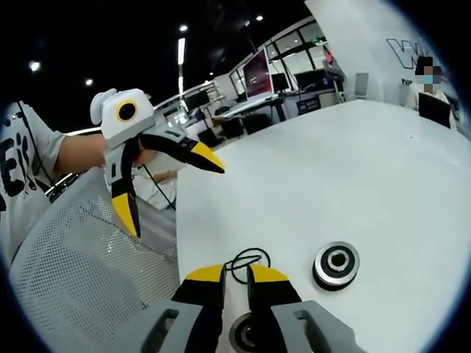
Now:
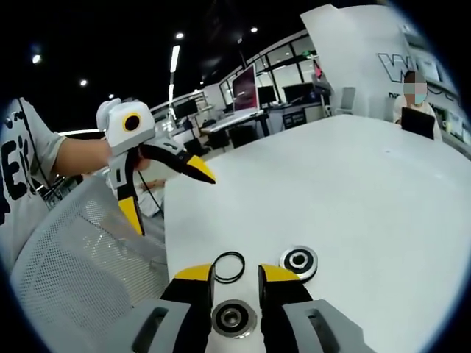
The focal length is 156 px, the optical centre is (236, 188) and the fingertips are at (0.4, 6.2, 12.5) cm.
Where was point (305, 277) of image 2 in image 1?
[343, 282]
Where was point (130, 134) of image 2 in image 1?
[126, 124]
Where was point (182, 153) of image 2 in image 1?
[185, 140]
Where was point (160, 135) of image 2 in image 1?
[160, 123]
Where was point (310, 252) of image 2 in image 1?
[350, 250]
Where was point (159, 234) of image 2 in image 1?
[170, 228]
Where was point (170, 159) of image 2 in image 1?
[172, 149]
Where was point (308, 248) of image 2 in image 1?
[348, 245]
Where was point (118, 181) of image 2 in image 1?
[112, 176]
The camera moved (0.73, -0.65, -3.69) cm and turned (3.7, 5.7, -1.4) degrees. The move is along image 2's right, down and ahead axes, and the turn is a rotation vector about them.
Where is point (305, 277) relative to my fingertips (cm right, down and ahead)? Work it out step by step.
Same point in image 1: (343, 282)
Lens distortion: too large to triangulate
Estimated depth ≈ 12.3 cm
Right of the camera ≈ 6.7 cm
Down from the camera ≈ 8.7 cm
From the fingertips = (right, down, depth) - fingertips = (6.7, 8.7, 12.3) - (0.4, 6.2, 12.5) = (6.3, 2.5, -0.2) cm
If I closed now, would that point be between the fingertips? no
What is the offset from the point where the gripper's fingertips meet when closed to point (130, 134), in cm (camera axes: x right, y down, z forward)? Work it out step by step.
Same point in image 1: (126, 124)
Lens distortion: too large to triangulate
Estimated depth ≈ 16.8 cm
Right of the camera ≈ -14.5 cm
Down from the camera ≈ -7.4 cm
From the fingertips = (right, down, depth) - fingertips = (-14.5, -7.4, 16.8) - (0.4, 6.2, 12.5) = (-14.9, -13.6, 4.3) cm
If I closed now, would that point be between the fingertips? no
